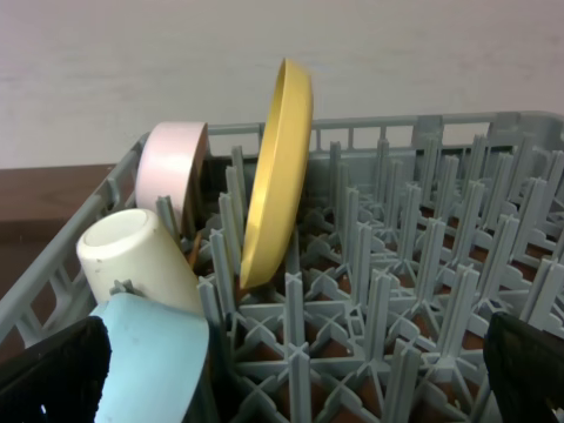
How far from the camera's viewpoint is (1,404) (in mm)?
63

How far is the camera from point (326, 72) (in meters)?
0.561

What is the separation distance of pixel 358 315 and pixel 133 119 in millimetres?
473

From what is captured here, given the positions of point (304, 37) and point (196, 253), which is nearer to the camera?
point (196, 253)

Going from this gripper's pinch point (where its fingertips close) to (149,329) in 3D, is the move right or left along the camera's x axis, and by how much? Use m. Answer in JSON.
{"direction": "left", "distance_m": 0.064}

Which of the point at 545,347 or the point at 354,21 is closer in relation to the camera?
the point at 545,347

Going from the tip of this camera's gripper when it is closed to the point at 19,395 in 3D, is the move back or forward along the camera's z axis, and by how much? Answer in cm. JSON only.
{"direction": "back", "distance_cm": 2.8}

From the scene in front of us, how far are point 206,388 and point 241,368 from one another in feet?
0.236

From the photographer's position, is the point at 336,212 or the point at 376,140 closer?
the point at 336,212

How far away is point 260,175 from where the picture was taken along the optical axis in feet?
1.283

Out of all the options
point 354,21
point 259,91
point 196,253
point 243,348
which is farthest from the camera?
point 259,91

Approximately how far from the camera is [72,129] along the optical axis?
603 mm

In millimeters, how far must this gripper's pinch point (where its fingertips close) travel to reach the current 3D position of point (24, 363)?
55

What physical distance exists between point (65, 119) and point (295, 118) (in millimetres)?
512

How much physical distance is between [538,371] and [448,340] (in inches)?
7.84

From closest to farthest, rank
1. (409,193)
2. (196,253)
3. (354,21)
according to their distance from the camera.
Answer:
(409,193), (196,253), (354,21)

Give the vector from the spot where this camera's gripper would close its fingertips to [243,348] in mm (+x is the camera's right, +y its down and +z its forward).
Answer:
(-29, 66, 185)

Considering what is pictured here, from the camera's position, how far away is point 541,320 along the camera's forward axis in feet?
0.818

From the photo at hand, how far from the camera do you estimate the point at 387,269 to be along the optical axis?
335 mm

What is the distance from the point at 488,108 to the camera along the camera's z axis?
585 millimetres

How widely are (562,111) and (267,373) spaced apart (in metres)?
0.618

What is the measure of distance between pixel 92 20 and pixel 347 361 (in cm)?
54.8

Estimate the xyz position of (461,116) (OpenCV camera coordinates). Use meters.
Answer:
(0.213, -0.113, 0.447)

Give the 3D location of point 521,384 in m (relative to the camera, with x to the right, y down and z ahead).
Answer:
(0.052, 0.038, 0.081)

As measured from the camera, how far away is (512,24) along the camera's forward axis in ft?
1.728

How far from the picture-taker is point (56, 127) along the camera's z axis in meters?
0.602

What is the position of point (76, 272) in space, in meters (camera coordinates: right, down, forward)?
(-0.150, 0.044, 0.281)
